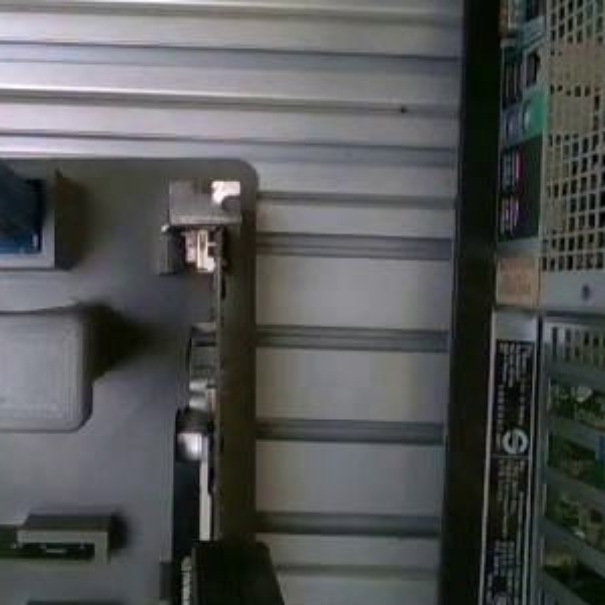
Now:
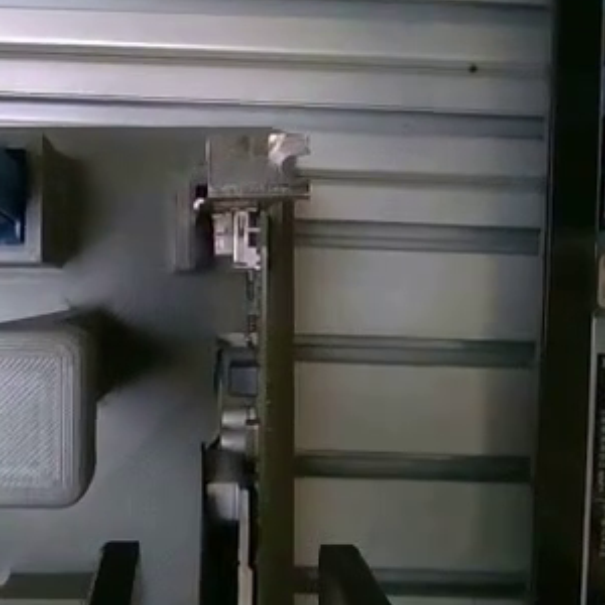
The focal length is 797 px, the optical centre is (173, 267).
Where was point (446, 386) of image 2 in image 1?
[379, 366]
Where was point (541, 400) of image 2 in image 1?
[453, 377]
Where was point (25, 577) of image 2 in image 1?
[40, 517]
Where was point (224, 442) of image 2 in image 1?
[191, 404]
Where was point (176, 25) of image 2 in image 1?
[162, 75]
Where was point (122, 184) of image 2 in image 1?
[117, 204]
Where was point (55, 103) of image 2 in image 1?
[64, 139]
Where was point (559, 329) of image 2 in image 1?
[467, 320]
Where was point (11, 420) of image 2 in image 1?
[35, 372]
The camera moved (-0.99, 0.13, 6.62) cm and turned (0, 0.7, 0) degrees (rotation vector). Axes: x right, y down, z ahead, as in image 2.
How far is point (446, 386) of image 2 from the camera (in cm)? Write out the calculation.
In image 1: (379, 366)
Lens distortion: small
With the camera's turn undone = (379, 366) rotated by (0, -0.7, 0) degrees = (369, 366)
Parallax in x = 369 - 446 = -77 px
Pixels from centre = 369 - 173 = 196 px
Depth = (focal length * move right - pixels from centre * move ahead) / parallax = (797 * (-0.99) - 196 * 6.62) / (-77) = (-789.03 - 1297.52) / (-77) = -2086.55 / (-77) = 27.1 cm
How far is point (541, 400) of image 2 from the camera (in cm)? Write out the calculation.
In image 1: (453, 377)
Lens distortion: small
With the camera's turn undone = (453, 377) rotated by (0, -0.7, 0) degrees = (442, 377)
Parallax in x = 442 - 541 = -99 px
Pixels from centre = 442 - 173 = 269 px
Depth = (focal length * move right - pixels from centre * move ahead) / parallax = (797 * (-0.99) - 269 * 6.62) / (-99) = (-789.03 - 1780.78) / (-99) = -2569.81 / (-99) = 26.0 cm
